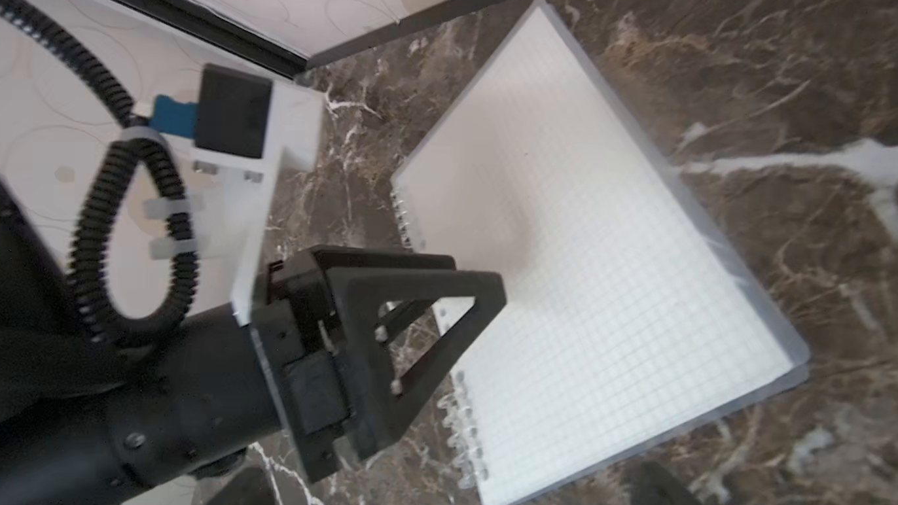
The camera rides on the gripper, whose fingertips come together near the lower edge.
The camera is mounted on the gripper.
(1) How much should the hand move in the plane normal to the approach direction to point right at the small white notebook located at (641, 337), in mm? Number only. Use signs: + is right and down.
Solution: +77, +25
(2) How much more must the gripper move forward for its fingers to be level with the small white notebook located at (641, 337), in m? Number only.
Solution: 0.081
